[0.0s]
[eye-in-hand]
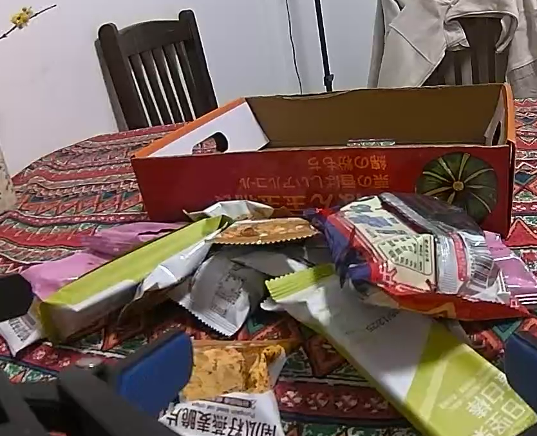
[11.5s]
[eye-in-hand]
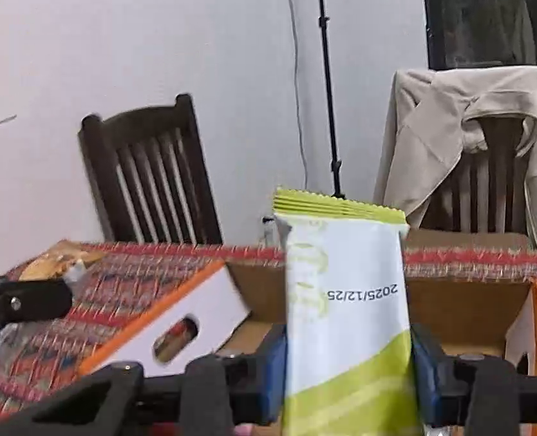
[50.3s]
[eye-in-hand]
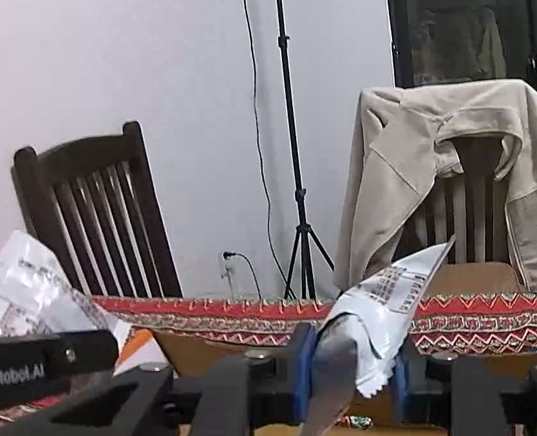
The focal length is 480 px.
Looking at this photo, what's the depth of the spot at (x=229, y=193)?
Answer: I'd estimate 63.4 in.
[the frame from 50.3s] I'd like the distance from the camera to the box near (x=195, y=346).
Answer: Roughly 15.4 in.
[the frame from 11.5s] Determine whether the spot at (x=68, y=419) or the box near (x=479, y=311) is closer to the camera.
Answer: It's the spot at (x=68, y=419).
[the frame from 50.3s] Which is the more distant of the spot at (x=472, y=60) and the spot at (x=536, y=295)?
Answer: The spot at (x=472, y=60) is the farther one.
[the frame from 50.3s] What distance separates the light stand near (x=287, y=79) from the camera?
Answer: It's roughly 65.7 in from the lens.
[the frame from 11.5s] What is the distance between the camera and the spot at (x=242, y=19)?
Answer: That's 59.9 in.
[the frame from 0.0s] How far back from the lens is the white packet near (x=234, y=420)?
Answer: Close to 7.6 in.
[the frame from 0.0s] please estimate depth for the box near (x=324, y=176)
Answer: About 13.9 in from the camera.
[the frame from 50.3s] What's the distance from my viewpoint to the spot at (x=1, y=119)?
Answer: It's roughly 30.3 in from the lens.
